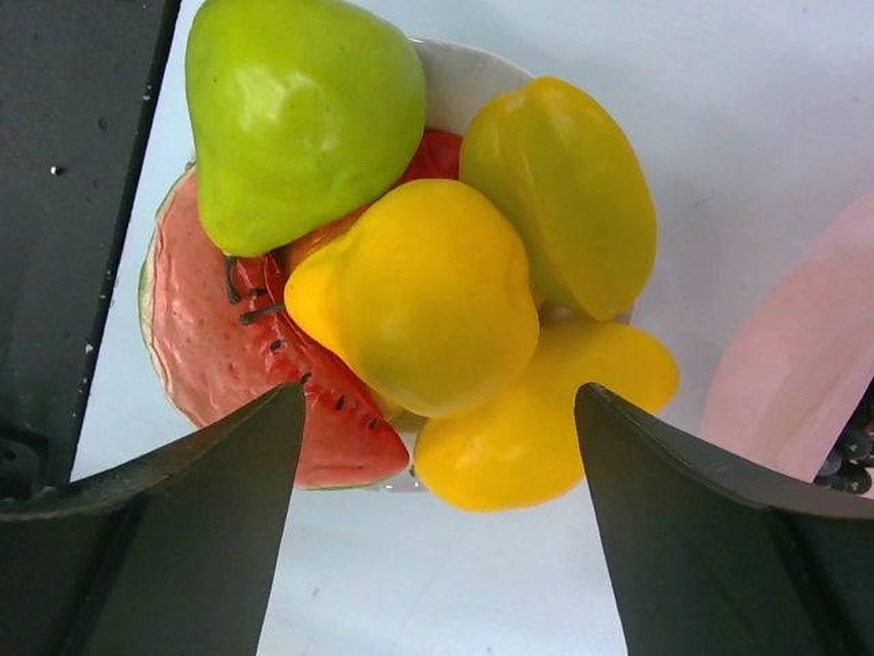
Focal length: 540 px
### How far to go forward till I'm level with the green pear located at (301,116)? Measure in centimeters.
5.6

### How far to go forward till I'm level with the white plate located at (471,62)? Measure in centimeters.
12.5

### What's the sideways correction so the jaws line up with the white plate located at (471,62)? Measure in centimeters. Count left as positive.
-1.2

### Must the jaws be moved left so they line up with the green pear located at (301,116)? Reply YES or NO.
YES

